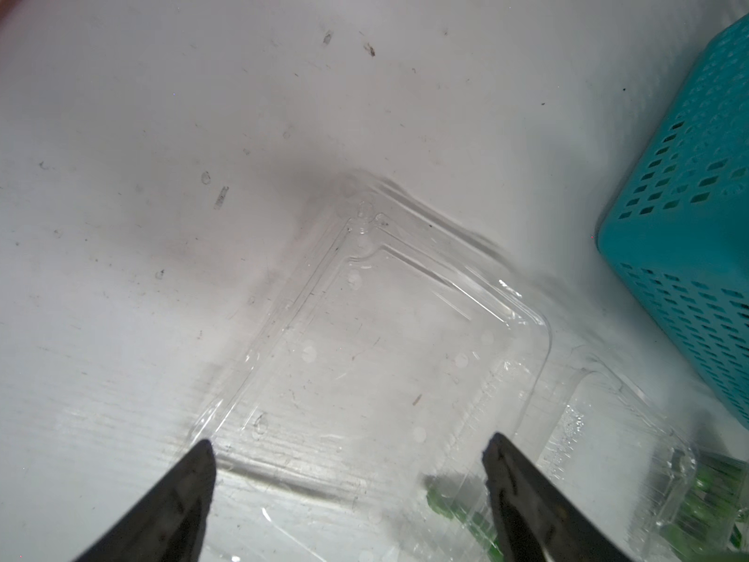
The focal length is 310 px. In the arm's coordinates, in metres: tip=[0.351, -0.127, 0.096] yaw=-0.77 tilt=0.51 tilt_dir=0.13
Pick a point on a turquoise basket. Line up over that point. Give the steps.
Turquoise basket: pixel (697, 232)
Going straight down, the gripper lands at: (296, 364)
Offset right in the picture ~ 0.202 m
Offset up in the picture ~ 0.066 m
Picture right, in the arm's axes = (cos(yaw), sin(yaw)) = (cos(-0.77), sin(-0.77)) = (0.718, -0.696)
Picture up, in the arm's axes = (-sin(yaw), cos(yaw)) = (0.696, 0.718)
Move = offset right * picture right + offset up * picture up = 0.202 * (0.718, -0.696) + 0.066 * (0.696, 0.718) = (0.191, -0.093) m
New position = tip + move = (0.351, -0.127) + (0.191, -0.093) = (0.542, -0.220) m
Length of the move = sqrt(0.191**2 + (-0.093)**2) = 0.212 m
Already lined up (within 0.02 m)? 0.212 >= 0.02, so no
